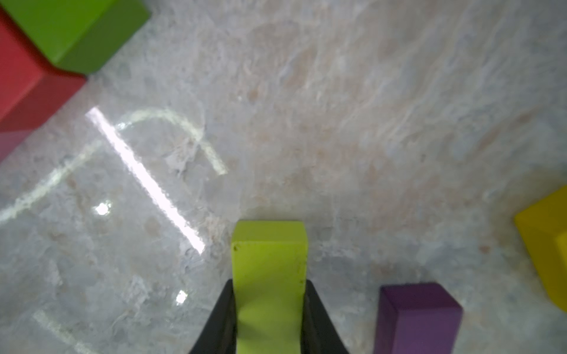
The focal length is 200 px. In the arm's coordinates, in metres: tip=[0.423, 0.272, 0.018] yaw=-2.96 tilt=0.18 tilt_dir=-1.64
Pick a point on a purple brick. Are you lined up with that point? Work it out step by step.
Purple brick: pixel (417, 318)
Going straight down, the gripper lands at: (272, 290)
Gap right in the picture: about 0.065 m
Gap up in the picture: about -0.006 m
Picture right, in the arm's axes = (cos(yaw), sin(yaw)) = (cos(-2.96), sin(-2.96)) = (-0.984, -0.181)
Picture up, in the arm's axes = (-sin(yaw), cos(yaw)) = (0.181, -0.984)
Move = gap right * picture right + gap up * picture up = 0.065 * (-0.984, -0.181) + (-0.006) * (0.181, -0.984) = (-0.065, -0.006) m
Goal = tip + move = (0.423, 0.272) + (-0.065, -0.006) = (0.358, 0.266) m
Length of the move = sqrt((-0.065)^2 + (-0.006)^2) = 0.065 m
Lined up (within 0.02 m)? 0.065 >= 0.02, so no
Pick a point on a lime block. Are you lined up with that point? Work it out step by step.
Lime block: pixel (270, 251)
Going straight down, the gripper lands at: (272, 290)
Gap right in the picture: about -0.002 m
Gap up in the picture: about 0.029 m
Picture right, in the arm's axes = (cos(yaw), sin(yaw)) = (cos(-2.96), sin(-2.96)) = (-0.984, -0.181)
Picture up, in the arm's axes = (-sin(yaw), cos(yaw)) = (0.181, -0.984)
Move = gap right * picture right + gap up * picture up = -0.002 * (-0.984, -0.181) + 0.029 * (0.181, -0.984) = (0.007, -0.028) m
Goal = tip + move = (0.423, 0.272) + (0.007, -0.028) = (0.430, 0.244) m
Length of the move = sqrt(0.007^2 + (-0.028)^2) = 0.029 m
Lined up (within 0.02 m)? 0.029 >= 0.02, so no
